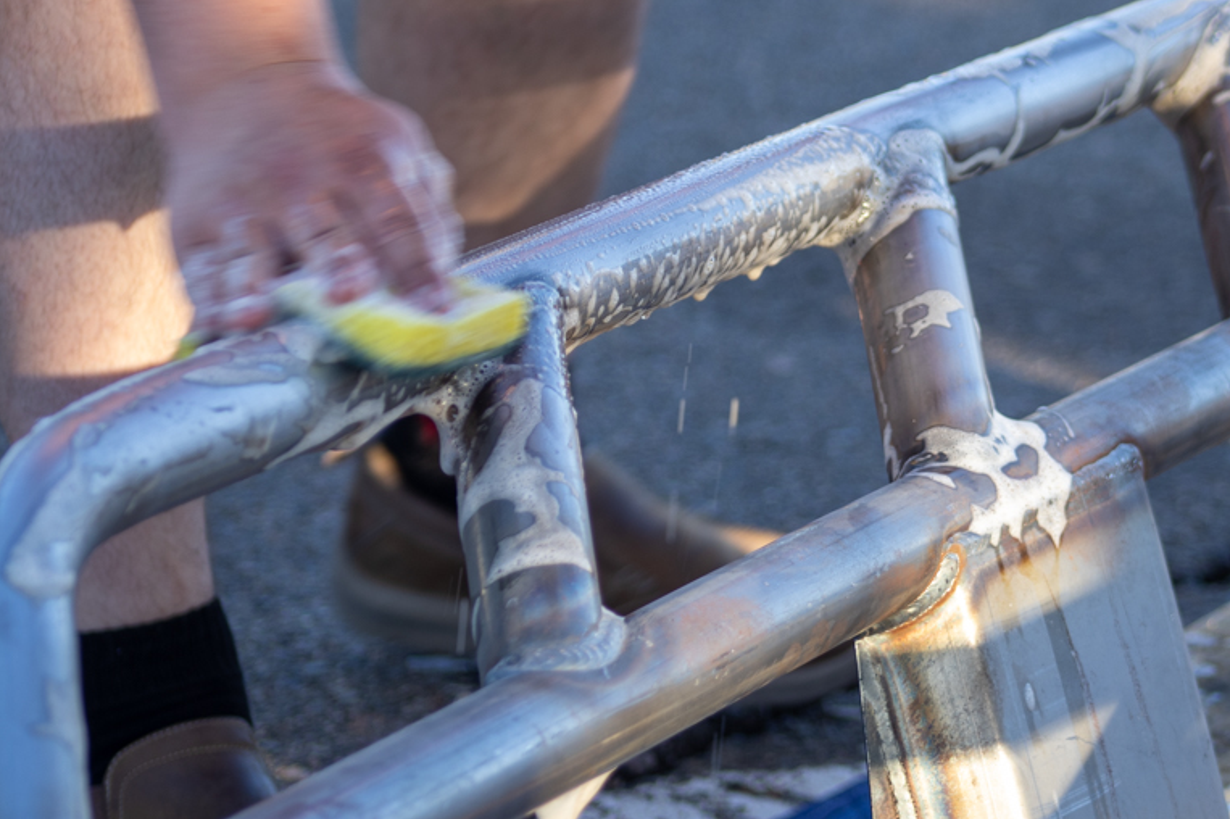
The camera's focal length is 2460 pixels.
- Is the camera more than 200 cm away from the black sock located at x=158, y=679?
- Nope
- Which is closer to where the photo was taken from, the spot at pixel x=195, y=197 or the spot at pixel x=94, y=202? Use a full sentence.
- Of the spot at pixel x=195, y=197 and the spot at pixel x=94, y=202, nearest the camera position is the spot at pixel x=195, y=197.
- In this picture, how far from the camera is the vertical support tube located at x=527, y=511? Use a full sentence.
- The depth of the vertical support tube located at x=527, y=511 is 89.8 cm.
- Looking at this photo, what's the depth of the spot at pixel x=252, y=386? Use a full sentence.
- The distance from the camera to the spot at pixel x=252, y=386 is 85.4 cm.
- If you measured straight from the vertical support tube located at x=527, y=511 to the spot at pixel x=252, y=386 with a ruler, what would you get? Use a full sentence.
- A string stretched from the vertical support tube located at x=527, y=511 to the spot at pixel x=252, y=386 would measure 11.0 cm.
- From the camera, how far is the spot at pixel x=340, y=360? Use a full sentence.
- From the viewpoint of this photo, the spot at pixel x=340, y=360 is 87.3 cm away.
